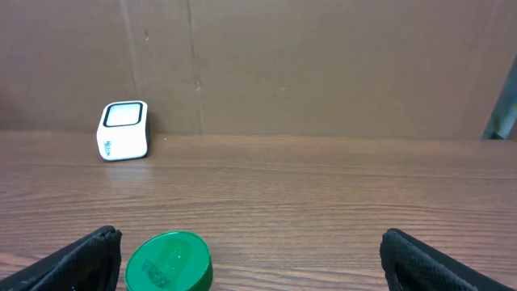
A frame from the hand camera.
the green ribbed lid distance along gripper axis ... 76 mm
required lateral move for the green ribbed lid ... left
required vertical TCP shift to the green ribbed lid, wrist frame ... down by 101 mm
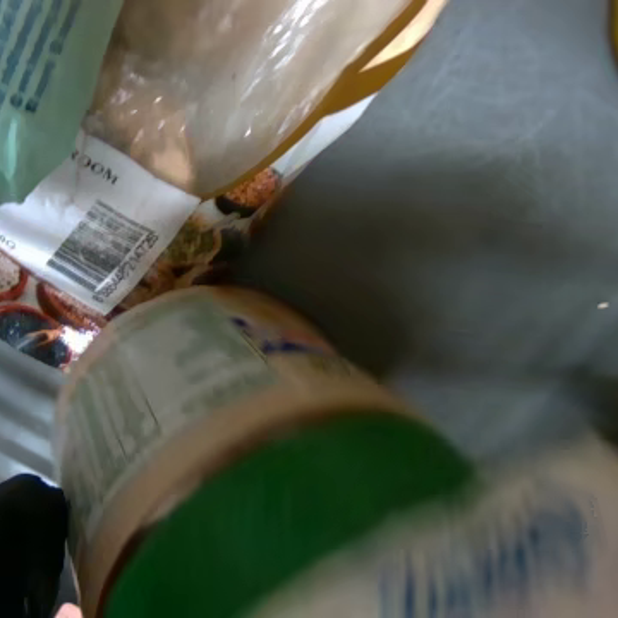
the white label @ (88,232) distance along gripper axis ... 39 mm
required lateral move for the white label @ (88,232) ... left
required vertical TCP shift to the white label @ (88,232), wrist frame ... up by 36 mm
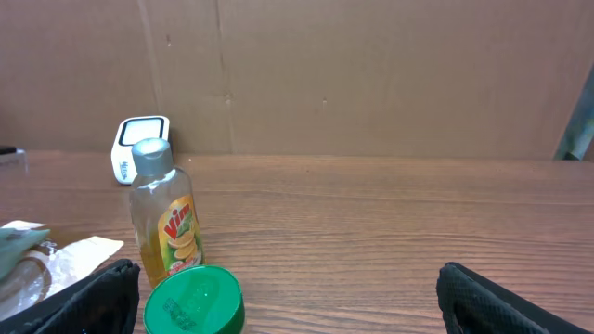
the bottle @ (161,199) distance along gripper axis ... 153 mm
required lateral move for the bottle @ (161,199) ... left
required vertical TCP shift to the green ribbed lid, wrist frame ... down by 101 mm
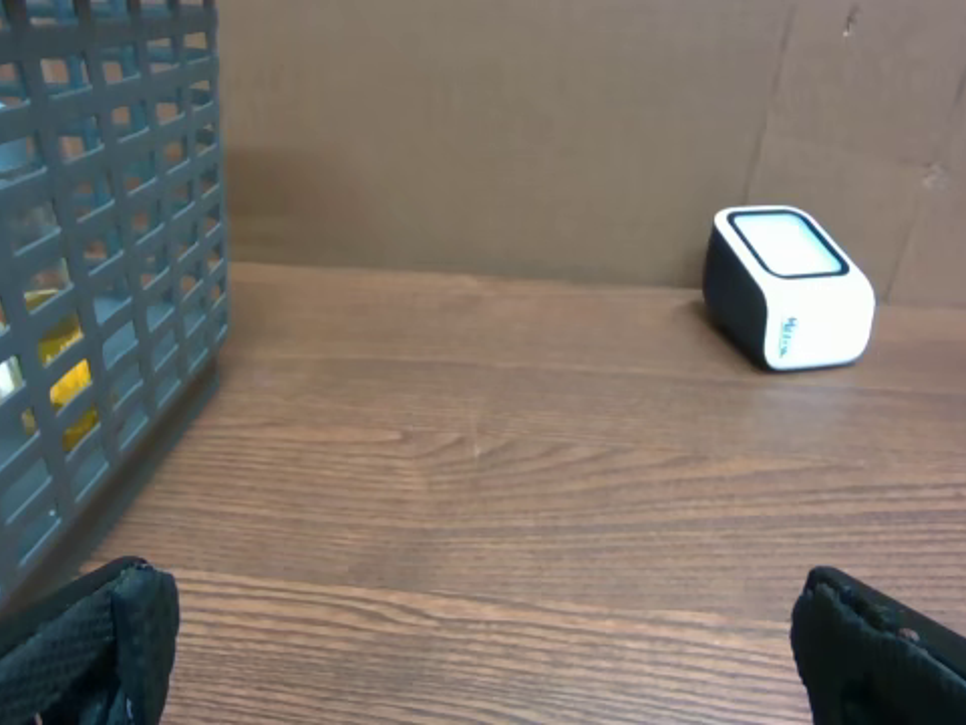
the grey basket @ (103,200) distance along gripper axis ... 209 mm
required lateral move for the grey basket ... left
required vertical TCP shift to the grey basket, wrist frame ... up by 13 mm
